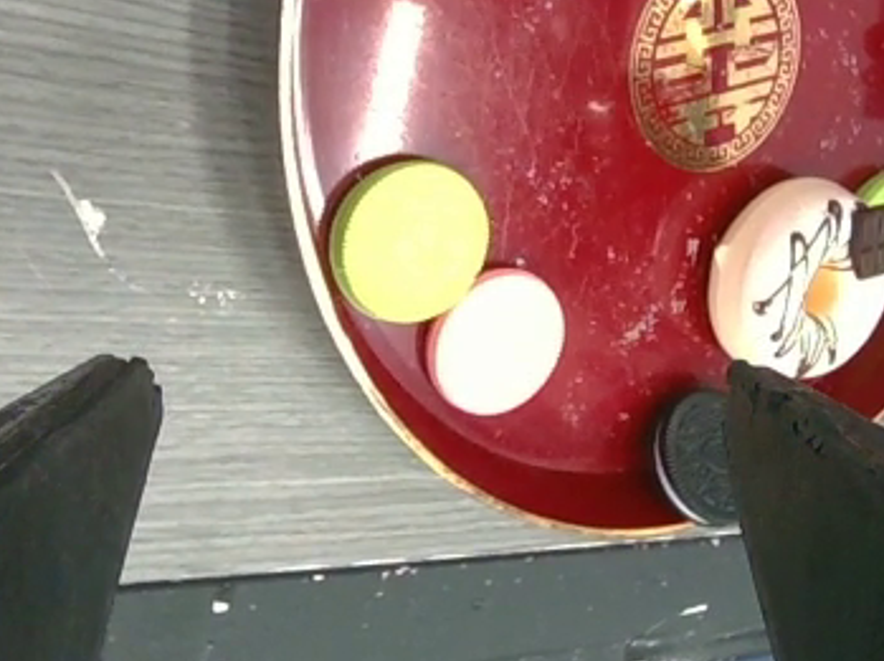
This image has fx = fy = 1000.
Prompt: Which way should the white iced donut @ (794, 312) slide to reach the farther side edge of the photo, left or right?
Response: Left

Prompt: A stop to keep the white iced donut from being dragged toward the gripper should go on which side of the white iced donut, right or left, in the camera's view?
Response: Left

